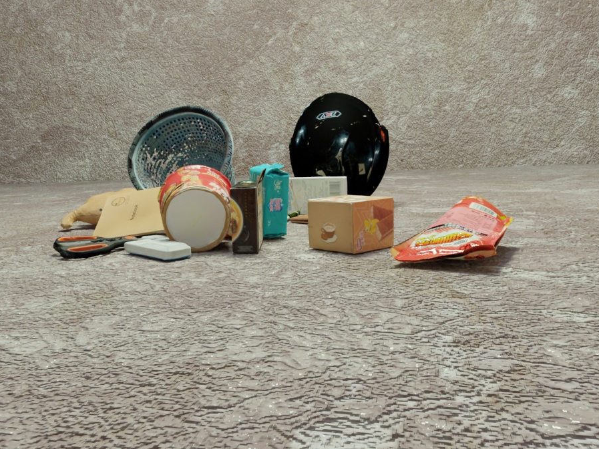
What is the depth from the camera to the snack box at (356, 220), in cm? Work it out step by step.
Edges: (308, 224), (393, 224)
Actual size across the view ≈ 13.1 cm
Size in the image = 393 - 308 = 85 px
Focal length ≈ 610 px
Distance from the camera = focal length × actual size / size in the image = 610 × 13.1 / 85 = 94.0 cm
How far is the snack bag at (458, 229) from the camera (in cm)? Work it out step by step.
Edges: (391, 248), (499, 242)
Actual size across the view ≈ 14.8 cm
Size in the image = √((499 - 391)² + (248 - 242)²) = 108 px
Distance from the camera = focal length × actual size / size in the image = 610 × 14.8 / 108 = 83.6 cm
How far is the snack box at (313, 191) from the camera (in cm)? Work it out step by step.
Edges: (289, 193), (347, 193)
Actual size across the view ≈ 13.1 cm
Size in the image = 347 - 289 = 58 px
Distance from the camera = focal length × actual size / size in the image = 610 × 13.1 / 58 = 137.8 cm
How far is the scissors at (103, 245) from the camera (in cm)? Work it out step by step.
Edges: (56, 238), (142, 238)
Actual size across the view ≈ 14.4 cm
Size in the image = 142 - 56 = 86 px
Distance from the camera = focal length × actual size / size in the image = 610 × 14.4 / 86 = 102.1 cm
